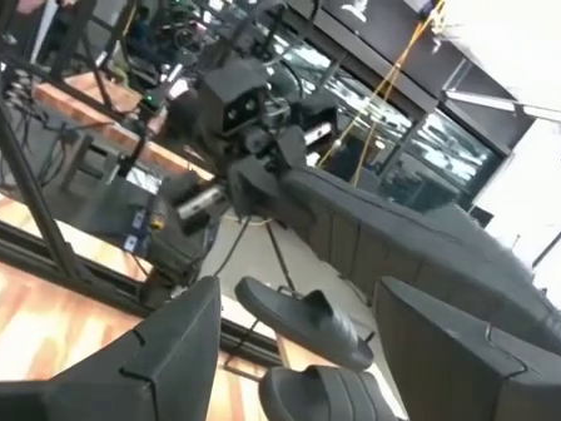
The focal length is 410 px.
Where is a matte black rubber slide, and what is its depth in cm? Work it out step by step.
Pixel: (306, 320)
Endpoints: (240, 280), (370, 350)
Size in the image = sqrt((370 - 240)**2 + (350 - 280)**2) = 148 px
True size ~ 21.6 cm
Distance from the camera = focal length * true size / size in the image = 410 * 21.6 / 148 = 59.8 cm
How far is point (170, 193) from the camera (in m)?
0.322
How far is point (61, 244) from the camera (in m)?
0.619
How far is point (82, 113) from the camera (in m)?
1.515
